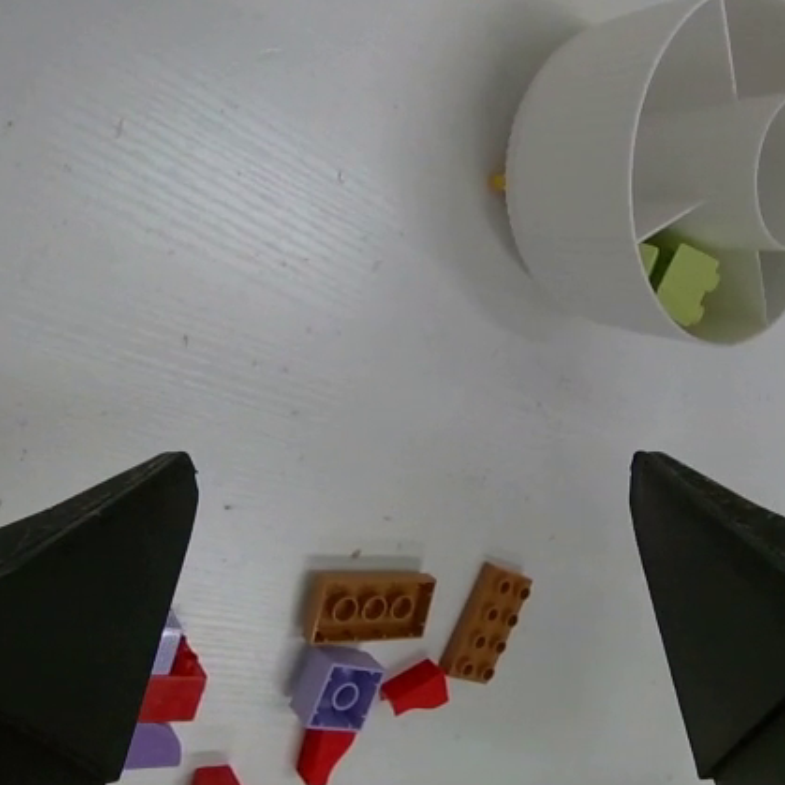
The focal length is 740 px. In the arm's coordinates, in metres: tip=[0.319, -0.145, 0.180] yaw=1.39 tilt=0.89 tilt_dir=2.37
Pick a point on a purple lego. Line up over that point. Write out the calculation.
Purple lego: pixel (338, 686)
Going straight down, the gripper lands at: (177, 365)
Gap right in the image ~ 0.057 m
Gap up in the image ~ -0.151 m
Image right, in the arm's axes = (cos(yaw), sin(yaw)) = (cos(1.39), sin(1.39)) = (0.180, 0.984)
Image up, in the arm's axes = (-sin(yaw), cos(yaw)) = (-0.984, 0.180)
Move = gap right * image right + gap up * image up = 0.057 * (0.180, 0.984) + (-0.151) * (-0.984, 0.180) = (0.159, 0.029) m
New position = tip + move = (0.319, -0.145) + (0.159, 0.029) = (0.478, -0.116) m
Distance to move = sqrt(0.159**2 + 0.029**2) = 0.162 m
Lined up before the move (within 0.02 m)? 0.162 >= 0.02, so no
